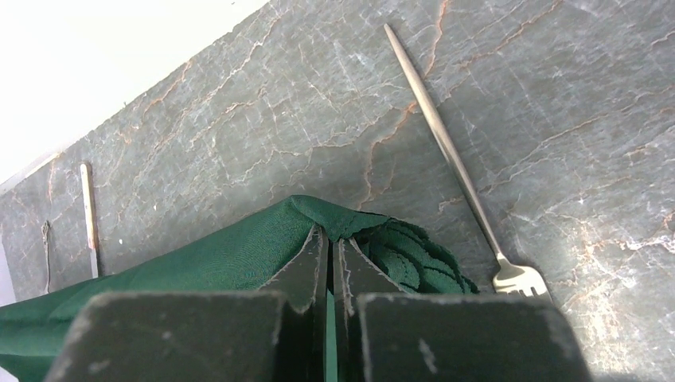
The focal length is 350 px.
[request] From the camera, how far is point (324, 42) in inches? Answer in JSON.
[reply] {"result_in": 9.9}
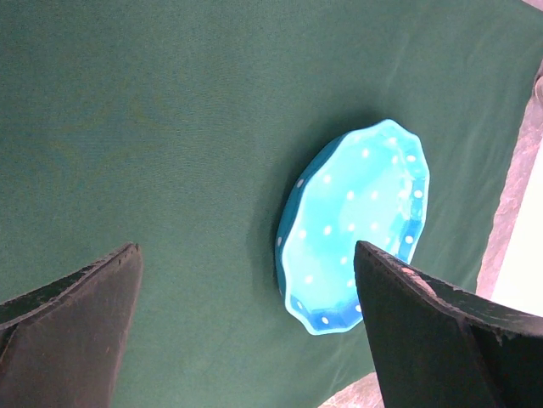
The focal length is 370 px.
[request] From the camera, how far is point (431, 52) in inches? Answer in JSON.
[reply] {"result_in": 13.7}
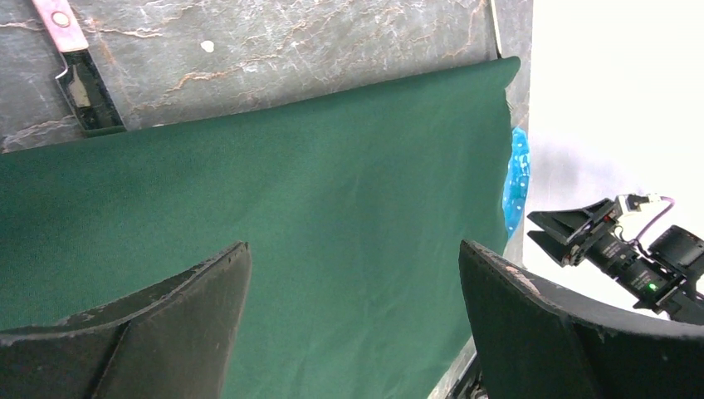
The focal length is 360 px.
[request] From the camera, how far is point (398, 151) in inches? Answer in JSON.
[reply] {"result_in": 14.3}
